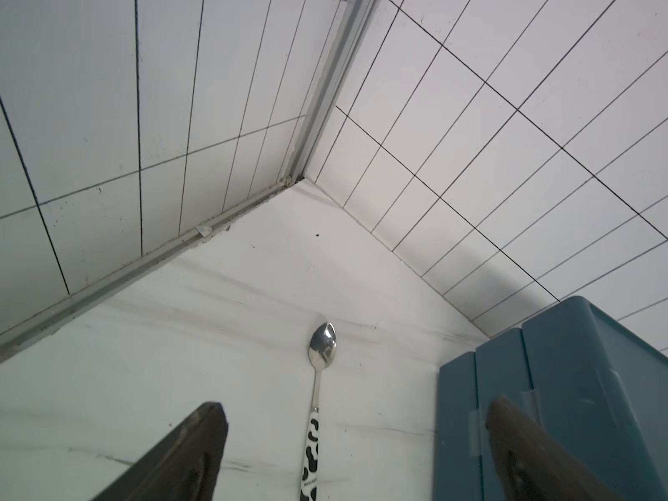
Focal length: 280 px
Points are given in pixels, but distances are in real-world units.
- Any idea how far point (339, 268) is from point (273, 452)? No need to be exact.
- 0.26 meters
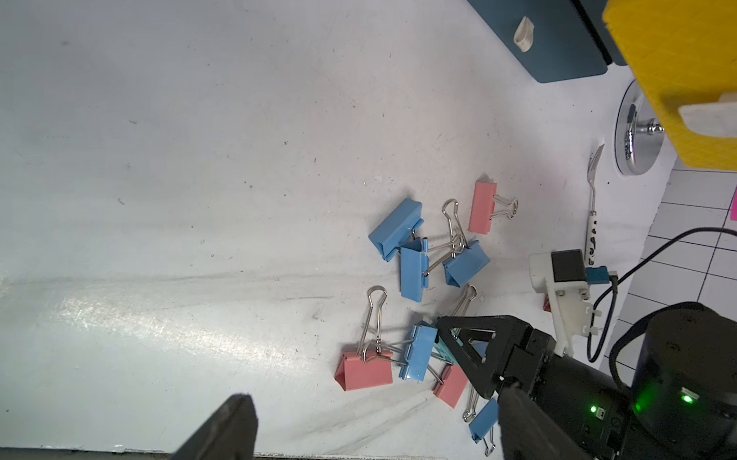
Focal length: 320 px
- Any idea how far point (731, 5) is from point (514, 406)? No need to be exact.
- 0.16 meters
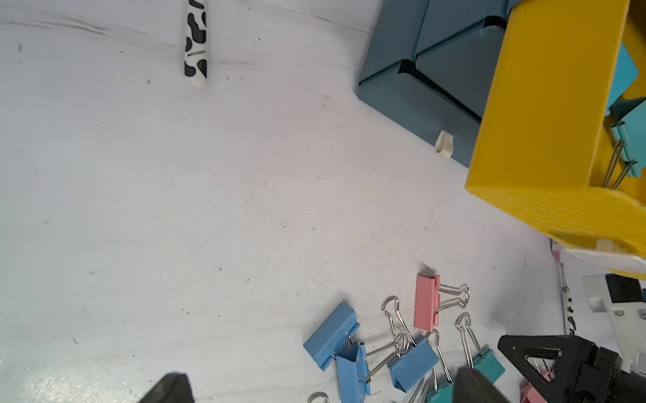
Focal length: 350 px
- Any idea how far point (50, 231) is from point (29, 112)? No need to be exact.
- 0.07 meters
